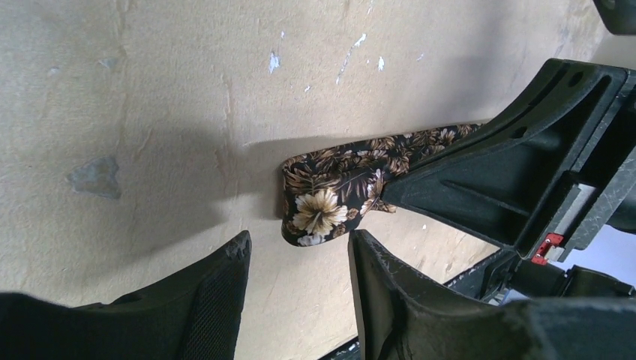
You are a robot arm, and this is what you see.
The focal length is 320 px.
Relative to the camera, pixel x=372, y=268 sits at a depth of 101 millimetres.
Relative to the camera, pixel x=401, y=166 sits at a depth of 204 millimetres.
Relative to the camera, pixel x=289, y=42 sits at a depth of 145 millimetres.
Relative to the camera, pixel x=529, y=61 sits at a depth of 308 millimetres.
